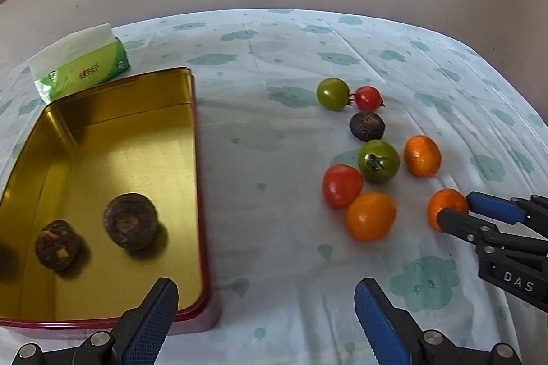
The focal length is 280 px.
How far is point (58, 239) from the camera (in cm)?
16.5
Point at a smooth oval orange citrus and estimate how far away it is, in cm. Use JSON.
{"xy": [447, 197], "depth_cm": 19.3}
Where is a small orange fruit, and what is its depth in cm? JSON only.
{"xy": [371, 213], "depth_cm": 18.1}
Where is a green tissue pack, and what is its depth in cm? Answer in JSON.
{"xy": [88, 57], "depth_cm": 27.8}
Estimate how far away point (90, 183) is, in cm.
22.2
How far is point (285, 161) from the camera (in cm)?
24.3
